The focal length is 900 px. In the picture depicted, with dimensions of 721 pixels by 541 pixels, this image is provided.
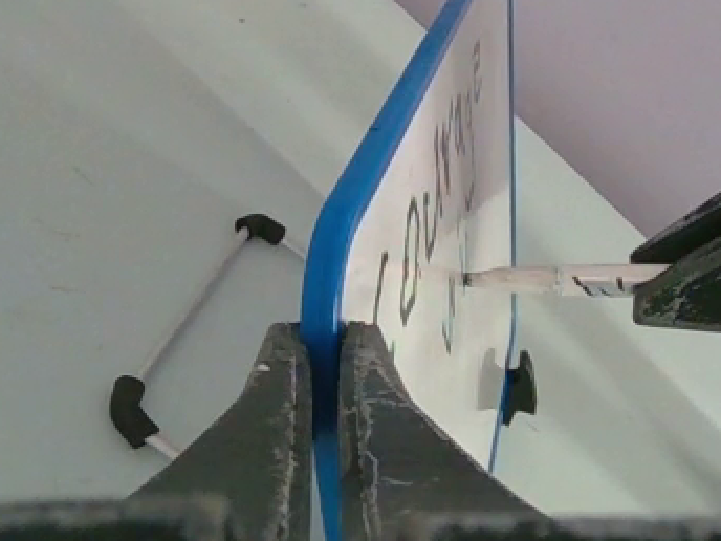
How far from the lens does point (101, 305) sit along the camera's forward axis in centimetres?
35.1

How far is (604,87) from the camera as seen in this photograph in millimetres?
797

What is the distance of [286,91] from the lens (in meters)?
0.563

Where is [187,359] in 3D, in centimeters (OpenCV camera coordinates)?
(-6.9, 3.5, 36.0)

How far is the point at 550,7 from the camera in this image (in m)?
0.788

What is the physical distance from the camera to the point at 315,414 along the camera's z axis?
0.102 meters

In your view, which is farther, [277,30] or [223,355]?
[277,30]

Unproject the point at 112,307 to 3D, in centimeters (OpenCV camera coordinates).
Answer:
(-9.7, 1.4, 35.3)

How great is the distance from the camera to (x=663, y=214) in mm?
818

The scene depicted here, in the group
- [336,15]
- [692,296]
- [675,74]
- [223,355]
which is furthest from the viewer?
[675,74]

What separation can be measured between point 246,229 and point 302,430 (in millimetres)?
344

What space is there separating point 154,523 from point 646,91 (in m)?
0.810

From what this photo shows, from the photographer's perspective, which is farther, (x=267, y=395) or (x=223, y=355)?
(x=223, y=355)

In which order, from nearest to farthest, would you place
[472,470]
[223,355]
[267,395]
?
1. [472,470]
2. [267,395]
3. [223,355]

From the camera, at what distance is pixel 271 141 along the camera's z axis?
512 mm

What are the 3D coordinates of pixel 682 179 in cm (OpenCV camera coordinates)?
(28.4, -8.1, 79.8)

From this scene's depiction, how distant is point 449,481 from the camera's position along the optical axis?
0.084m

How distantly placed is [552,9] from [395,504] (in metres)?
0.772

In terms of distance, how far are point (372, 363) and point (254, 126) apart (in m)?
0.406

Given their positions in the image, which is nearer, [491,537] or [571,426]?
[491,537]

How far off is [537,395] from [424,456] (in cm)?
43.0

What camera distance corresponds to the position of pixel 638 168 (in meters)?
0.814
